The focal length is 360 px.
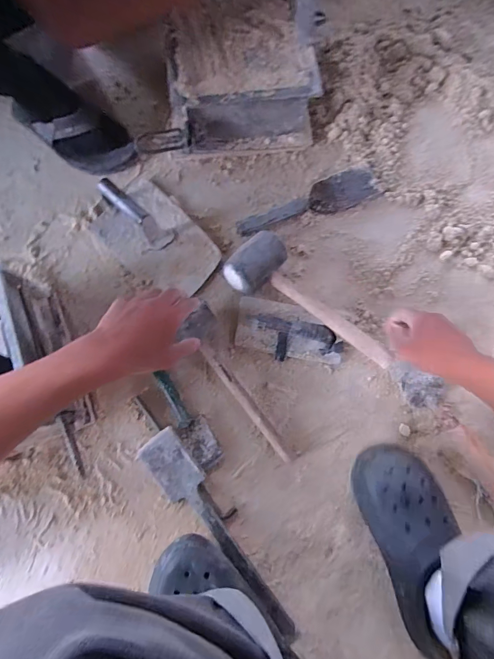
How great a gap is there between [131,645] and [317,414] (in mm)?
465

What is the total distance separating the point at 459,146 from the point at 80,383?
2.563 ft

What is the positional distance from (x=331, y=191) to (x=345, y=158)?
78mm

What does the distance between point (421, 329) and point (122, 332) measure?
360 millimetres

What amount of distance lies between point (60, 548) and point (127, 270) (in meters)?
0.43

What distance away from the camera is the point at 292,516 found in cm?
55.5

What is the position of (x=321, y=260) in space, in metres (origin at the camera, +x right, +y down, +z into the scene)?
(0.132, -0.121, 0.643)

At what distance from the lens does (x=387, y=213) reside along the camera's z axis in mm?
666

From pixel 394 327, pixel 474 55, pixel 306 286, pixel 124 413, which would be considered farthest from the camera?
pixel 474 55

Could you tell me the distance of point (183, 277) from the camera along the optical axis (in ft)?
2.02

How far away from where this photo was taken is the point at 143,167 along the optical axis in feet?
2.26

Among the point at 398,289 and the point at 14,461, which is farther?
the point at 398,289

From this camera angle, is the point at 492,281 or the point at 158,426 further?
the point at 492,281

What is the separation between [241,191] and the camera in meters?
0.68

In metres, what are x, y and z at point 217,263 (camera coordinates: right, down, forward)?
(-0.052, -0.114, 0.627)

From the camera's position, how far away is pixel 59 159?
70.2 centimetres

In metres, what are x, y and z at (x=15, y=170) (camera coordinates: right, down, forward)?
(-0.445, -0.305, 0.702)

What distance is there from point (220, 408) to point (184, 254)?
268 millimetres

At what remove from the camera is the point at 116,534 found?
0.53 metres

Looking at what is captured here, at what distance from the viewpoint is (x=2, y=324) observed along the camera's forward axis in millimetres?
478

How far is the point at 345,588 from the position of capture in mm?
528

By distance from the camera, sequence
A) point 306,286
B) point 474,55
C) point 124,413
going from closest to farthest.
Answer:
point 124,413, point 306,286, point 474,55

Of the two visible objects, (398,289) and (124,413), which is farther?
(398,289)
